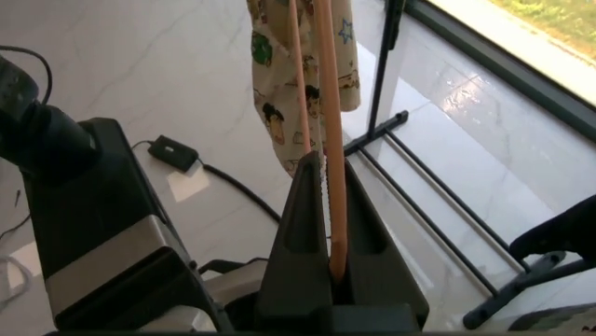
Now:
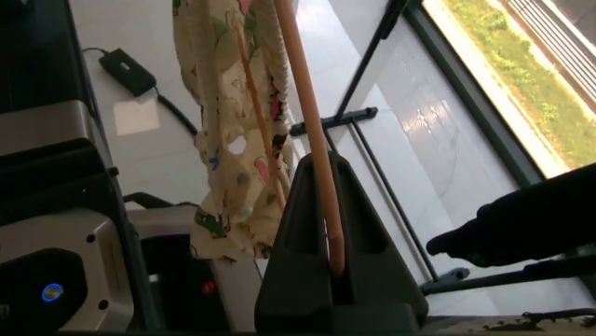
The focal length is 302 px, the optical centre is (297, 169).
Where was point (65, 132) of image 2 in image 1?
[149, 245]
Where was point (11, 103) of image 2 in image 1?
[104, 233]
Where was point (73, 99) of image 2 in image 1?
[147, 215]
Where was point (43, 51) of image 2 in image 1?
[114, 182]
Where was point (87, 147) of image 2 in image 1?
[168, 252]
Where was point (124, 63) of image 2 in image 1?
[168, 147]
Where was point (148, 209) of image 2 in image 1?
[224, 274]
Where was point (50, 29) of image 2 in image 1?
[115, 161]
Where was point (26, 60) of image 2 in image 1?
[105, 194]
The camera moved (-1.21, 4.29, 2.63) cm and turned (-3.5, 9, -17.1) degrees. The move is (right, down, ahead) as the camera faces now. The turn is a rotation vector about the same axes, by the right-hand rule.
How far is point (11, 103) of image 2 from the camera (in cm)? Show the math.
Match in image 1: (104, 233)
Lens distortion: too large to triangulate
Estimated depth ≈ 29.2 cm
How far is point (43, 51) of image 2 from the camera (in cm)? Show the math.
Match in image 1: (114, 182)
Lens distortion: too large to triangulate
Estimated depth ≈ 31.9 cm
